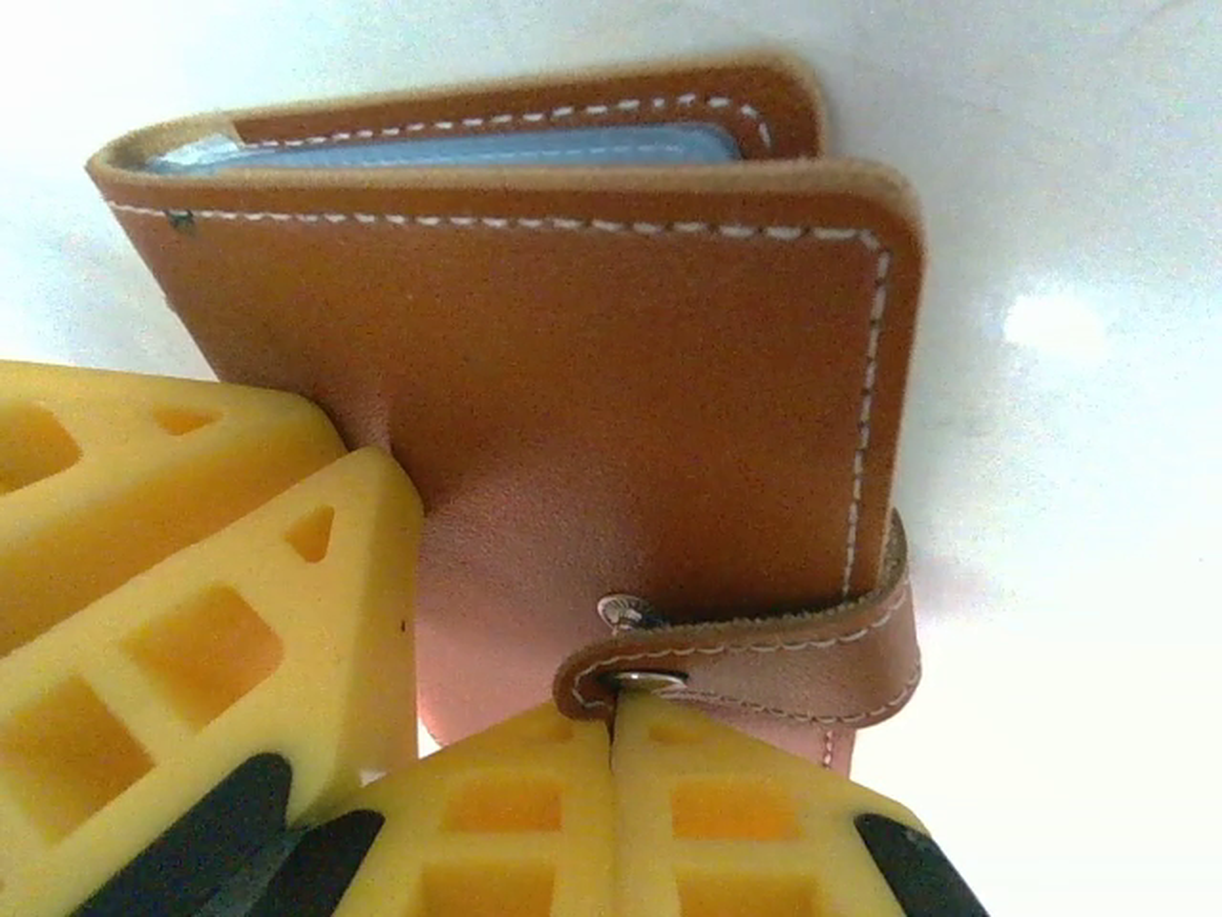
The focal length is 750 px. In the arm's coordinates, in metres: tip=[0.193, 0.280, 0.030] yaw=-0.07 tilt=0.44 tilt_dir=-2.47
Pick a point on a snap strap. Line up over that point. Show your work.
Snap strap: at (764, 650)
Going straight down, the gripper lands at: (664, 601)
Error right in the image ≈ 0.014 m
Error up in the image ≈ 0.022 m, ignoring height (the point only appears below the landing spot because of the viewpoint)
Image right, in the arm's axes = (cos(yaw), sin(yaw)) = (cos(-0.07), sin(-0.07)) = (0.998, -0.070)
Image up, in the arm's axes = (-sin(yaw), cos(yaw)) = (0.070, 0.998)
Move = error right × image right + error up × image up = 0.014 × (0.998, -0.070) + 0.022 × (0.070, 0.998) = (0.016, 0.021) m
New position = tip + move = (0.193, 0.280) + (0.016, 0.021) = (0.209, 0.301) m
Length of the move = √(0.016² + 0.021²) = 0.026 m
Lined up already (within 0.02 m)? 0.026 ≥ 0.02, so no
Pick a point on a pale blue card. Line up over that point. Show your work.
Pale blue card: at (457, 148)
Going straight down, the gripper lands at: (664, 601)
Error right in the image ≈ -0.021 m
Error up in the image ≈ 0.063 m
Image right, in the arm's axes = (cos(yaw), sin(yaw)) = (cos(-0.07), sin(-0.07)) = (0.998, -0.070)
Image up, in the arm's axes = (-sin(yaw), cos(yaw)) = (0.070, 0.998)
Move = error right × image right + error up × image up = -0.021 × (0.998, -0.070) + 0.063 × (0.070, 0.998) = (-0.017, 0.064) m
New position = tip + move = (0.193, 0.280) + (-0.017, 0.064) = (0.176, 0.344) m
Length of the move = √((-0.017)² + 0.064²) = 0.066 m
Lined up already (within 0.02 m)? 0.066 ≥ 0.02, so no
